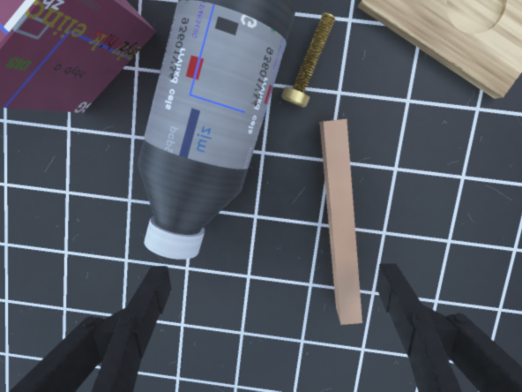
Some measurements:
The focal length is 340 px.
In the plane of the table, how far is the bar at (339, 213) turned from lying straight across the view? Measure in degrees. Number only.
83

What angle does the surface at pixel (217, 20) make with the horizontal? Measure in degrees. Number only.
1

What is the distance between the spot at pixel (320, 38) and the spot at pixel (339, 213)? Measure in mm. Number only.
96

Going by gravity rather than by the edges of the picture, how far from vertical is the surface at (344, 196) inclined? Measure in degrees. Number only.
90

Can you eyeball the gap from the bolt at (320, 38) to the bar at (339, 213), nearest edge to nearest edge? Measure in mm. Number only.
12

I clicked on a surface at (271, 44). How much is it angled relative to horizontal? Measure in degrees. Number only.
55

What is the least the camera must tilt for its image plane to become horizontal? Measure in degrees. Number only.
12

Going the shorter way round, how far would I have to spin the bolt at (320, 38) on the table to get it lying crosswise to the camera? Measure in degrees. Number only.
68

